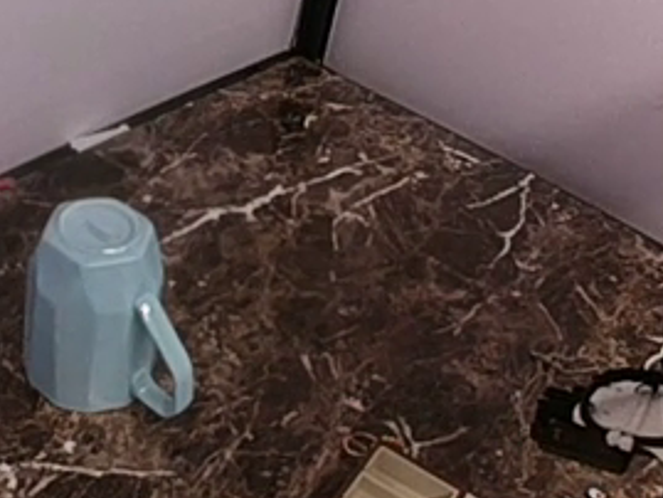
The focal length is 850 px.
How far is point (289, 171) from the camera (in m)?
0.74
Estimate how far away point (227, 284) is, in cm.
60.8
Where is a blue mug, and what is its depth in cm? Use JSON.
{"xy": [99, 331], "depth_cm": 45.5}
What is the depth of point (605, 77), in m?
0.80
